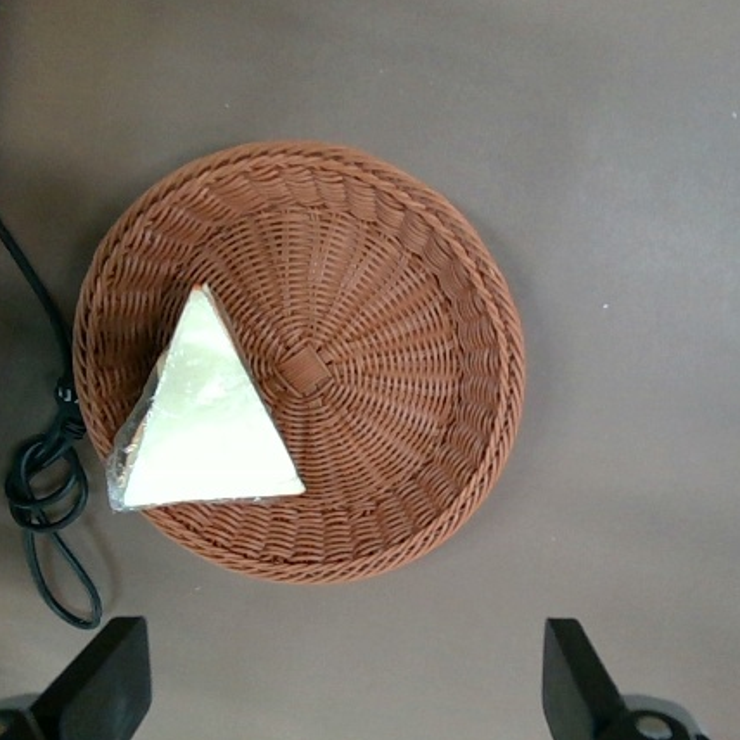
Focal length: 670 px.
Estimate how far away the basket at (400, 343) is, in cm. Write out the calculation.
Actual size ≈ 28.9 cm
Opposite edges: (299, 142), (299, 581)
Size in pixels = 581 − 142 = 439 px
Depth = focal length × actual size ÷ size in pixels = 670 × 28.9 ÷ 439 = 44.1 cm
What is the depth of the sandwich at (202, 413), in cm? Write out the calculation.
Actual size ≈ 10.4 cm
Opposite edges: (106, 461), (255, 388)
Size in pixels = √((255 − 106)² + (461 − 388)²) = 166 px
Depth = focal length × actual size ÷ size in pixels = 670 × 10.4 ÷ 166 = 42.0 cm
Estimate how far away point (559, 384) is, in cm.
47.9
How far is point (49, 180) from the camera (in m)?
0.45
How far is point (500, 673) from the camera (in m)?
0.55
